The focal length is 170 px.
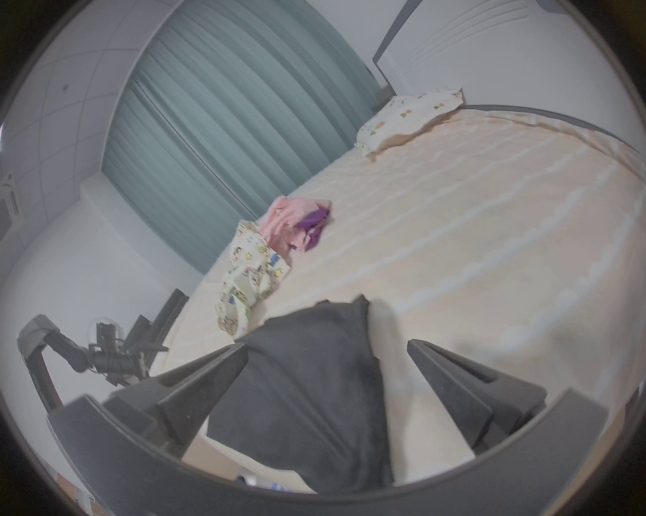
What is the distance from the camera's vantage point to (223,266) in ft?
3.390

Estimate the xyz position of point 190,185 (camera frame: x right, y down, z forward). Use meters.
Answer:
(-1.499, -0.832, 1.598)

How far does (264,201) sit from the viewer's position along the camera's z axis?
5.667ft

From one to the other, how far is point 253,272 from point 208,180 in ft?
5.864

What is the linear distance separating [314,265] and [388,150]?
1.676ft

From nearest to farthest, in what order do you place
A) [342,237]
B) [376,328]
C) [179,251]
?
1. [376,328]
2. [342,237]
3. [179,251]

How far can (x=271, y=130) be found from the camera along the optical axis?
4.195 feet

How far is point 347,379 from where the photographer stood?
134mm

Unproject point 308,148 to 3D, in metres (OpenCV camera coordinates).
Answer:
(-0.123, -0.967, 1.379)

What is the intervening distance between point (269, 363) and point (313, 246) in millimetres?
270

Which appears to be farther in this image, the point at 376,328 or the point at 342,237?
the point at 342,237

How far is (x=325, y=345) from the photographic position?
171 millimetres

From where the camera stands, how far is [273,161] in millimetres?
1461

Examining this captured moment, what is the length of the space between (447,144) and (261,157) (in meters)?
1.554

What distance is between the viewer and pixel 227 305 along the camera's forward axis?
32.4 centimetres

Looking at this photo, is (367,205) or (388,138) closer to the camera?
(367,205)

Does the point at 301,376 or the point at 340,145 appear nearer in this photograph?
the point at 301,376

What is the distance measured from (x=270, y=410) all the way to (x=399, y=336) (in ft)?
0.521

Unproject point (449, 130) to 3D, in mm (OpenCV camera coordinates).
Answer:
(387, -392, 381)

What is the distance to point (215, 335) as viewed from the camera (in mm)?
427

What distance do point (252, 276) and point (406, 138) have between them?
26.54 inches

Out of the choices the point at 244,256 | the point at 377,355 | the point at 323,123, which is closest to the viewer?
the point at 377,355

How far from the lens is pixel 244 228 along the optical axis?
51.4 centimetres
